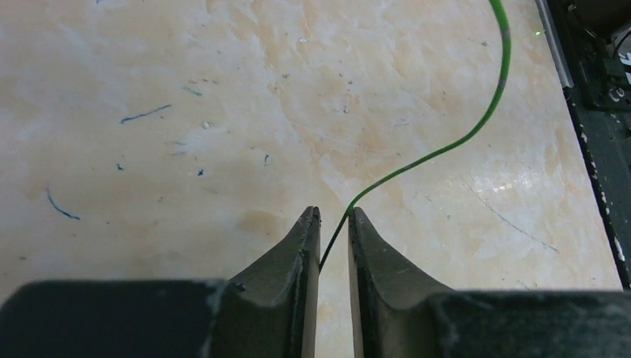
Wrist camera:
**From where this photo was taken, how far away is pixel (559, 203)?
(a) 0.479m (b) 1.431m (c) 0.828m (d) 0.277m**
(d) 0.277m

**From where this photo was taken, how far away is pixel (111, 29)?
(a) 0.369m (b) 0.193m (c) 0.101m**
(b) 0.193m

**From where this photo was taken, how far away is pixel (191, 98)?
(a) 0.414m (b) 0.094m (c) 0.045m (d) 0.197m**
(d) 0.197m

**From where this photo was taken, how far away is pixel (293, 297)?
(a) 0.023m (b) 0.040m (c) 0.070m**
(c) 0.070m

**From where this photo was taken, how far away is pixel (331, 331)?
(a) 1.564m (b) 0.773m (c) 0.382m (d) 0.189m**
(d) 0.189m

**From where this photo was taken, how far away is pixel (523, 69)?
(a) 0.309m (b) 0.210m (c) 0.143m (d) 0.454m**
(a) 0.309m

